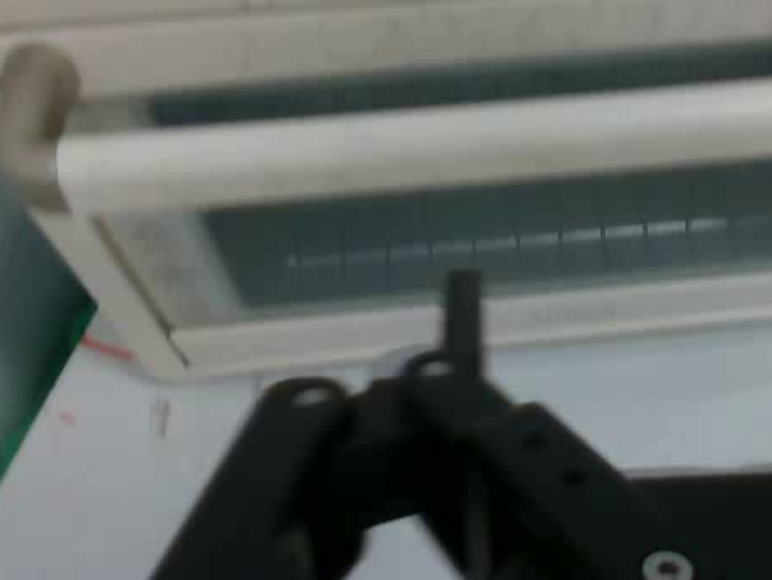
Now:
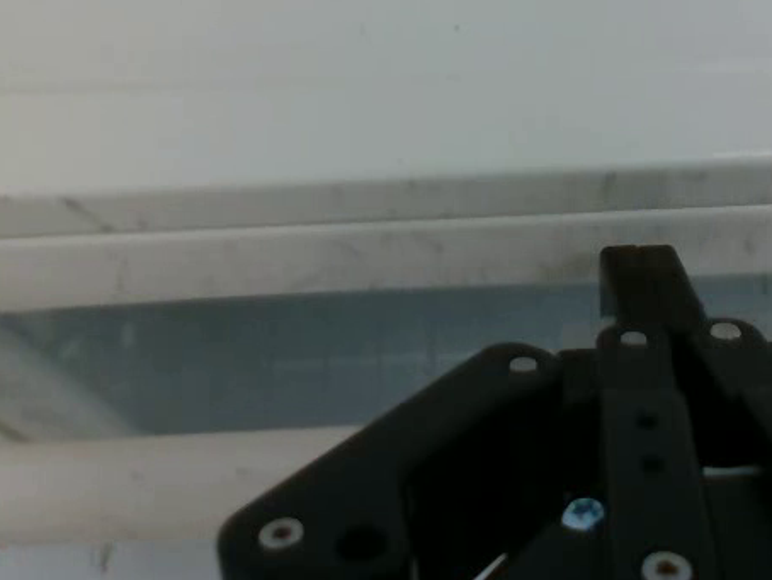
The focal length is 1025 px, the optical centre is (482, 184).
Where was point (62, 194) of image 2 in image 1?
out of view
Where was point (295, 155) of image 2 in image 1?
out of view
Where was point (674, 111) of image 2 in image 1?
out of view
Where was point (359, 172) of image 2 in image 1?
out of view
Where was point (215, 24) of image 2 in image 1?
out of view
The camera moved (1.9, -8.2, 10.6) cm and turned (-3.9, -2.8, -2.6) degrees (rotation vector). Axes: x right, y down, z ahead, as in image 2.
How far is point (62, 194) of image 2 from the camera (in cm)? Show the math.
Match in image 1: out of view, so can't triangulate
Depth ≈ 18.2 cm
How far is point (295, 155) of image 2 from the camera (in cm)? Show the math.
Match in image 1: out of view, so can't triangulate
Depth ≈ 18.3 cm
